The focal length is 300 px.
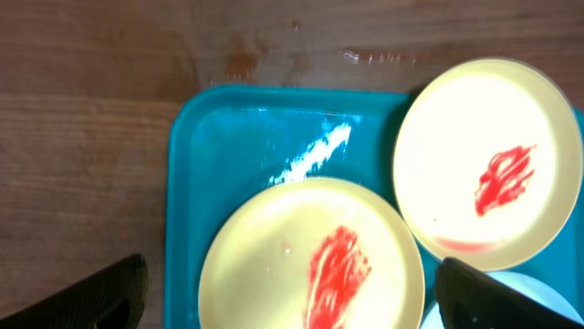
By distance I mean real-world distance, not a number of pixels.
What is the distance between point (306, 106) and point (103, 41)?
177mm

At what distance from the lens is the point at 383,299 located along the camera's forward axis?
0.851 feet

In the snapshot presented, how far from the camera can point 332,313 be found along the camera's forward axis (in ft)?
0.83

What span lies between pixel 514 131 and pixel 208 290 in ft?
1.01

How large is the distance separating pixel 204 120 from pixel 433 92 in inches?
7.64

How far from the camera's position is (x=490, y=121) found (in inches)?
10.79

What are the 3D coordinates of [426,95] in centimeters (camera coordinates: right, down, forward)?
(11.1, -5.8, 24.4)

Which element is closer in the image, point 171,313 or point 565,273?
point 171,313

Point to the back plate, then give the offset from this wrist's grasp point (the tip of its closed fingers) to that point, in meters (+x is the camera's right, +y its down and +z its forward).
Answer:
(456, 145), offset (0.151, -0.052, 0.175)

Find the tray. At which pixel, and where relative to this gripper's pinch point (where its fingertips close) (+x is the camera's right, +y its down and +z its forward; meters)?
(228, 137), offset (-0.054, -0.057, 0.157)

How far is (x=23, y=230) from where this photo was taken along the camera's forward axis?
227mm

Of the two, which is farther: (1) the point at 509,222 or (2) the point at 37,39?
(1) the point at 509,222

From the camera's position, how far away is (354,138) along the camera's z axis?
0.27 metres

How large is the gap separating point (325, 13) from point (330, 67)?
51 mm

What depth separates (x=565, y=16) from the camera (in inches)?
12.42

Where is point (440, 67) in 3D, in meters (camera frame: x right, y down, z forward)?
(0.145, -0.097, 0.290)

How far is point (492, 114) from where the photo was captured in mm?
273

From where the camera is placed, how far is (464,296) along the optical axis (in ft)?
0.26
